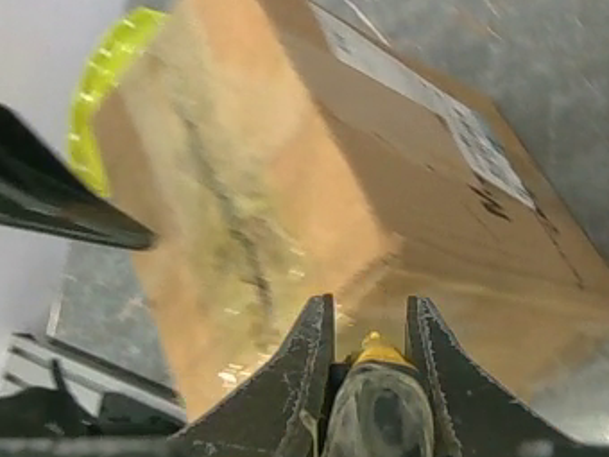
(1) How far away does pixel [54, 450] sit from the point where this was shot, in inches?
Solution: 1.4 in, roughly.
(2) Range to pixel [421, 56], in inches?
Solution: The depth is 19.0 in.
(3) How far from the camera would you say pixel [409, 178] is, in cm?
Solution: Estimated at 24.0 cm.
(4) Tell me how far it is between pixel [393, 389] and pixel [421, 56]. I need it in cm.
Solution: About 42.3 cm apart.
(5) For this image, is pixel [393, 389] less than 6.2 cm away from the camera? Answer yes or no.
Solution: No
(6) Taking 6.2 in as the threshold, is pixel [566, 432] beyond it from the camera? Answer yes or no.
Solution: Yes
